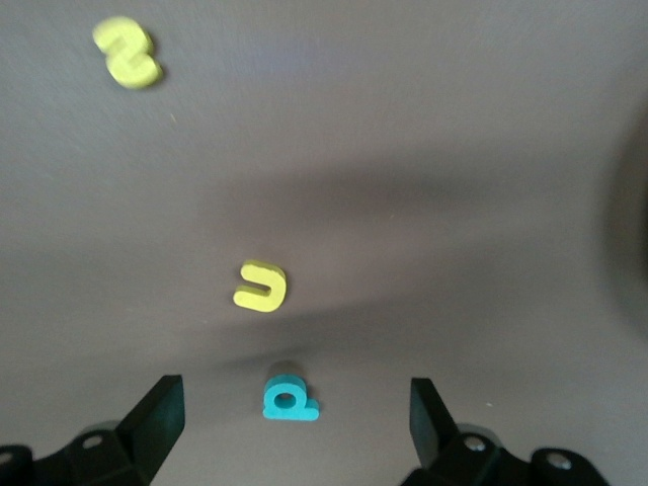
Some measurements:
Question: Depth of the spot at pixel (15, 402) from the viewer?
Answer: 209 mm

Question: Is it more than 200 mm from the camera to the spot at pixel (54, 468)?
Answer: nope

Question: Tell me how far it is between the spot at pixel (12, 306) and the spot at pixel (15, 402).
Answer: 57 mm

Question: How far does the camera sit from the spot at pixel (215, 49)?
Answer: 171 mm

